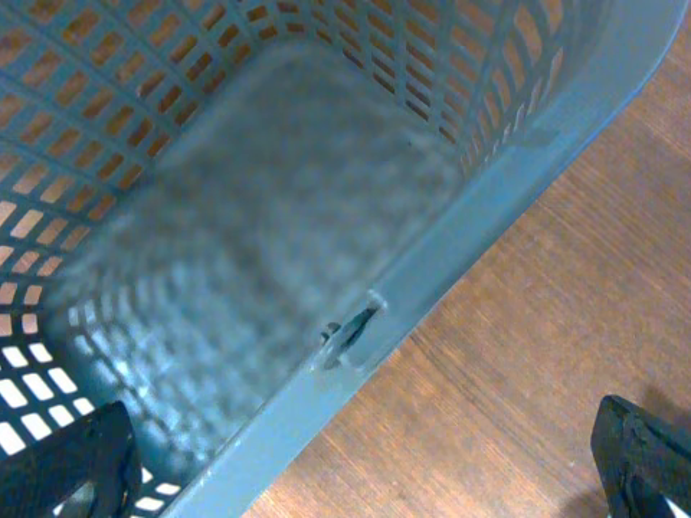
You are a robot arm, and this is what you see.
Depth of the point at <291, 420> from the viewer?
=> About 13.9 cm from the camera.
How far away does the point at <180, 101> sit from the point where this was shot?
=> 39.2 cm.
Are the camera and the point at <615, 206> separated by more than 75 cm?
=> No
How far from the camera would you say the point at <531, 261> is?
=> 38.7 cm from the camera.
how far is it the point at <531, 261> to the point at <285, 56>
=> Estimated: 28.1 cm.
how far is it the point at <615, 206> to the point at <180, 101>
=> Roughly 37.2 cm.
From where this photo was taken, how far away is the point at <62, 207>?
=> Looks like 37.5 cm.
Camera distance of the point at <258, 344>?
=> 39.4 cm.
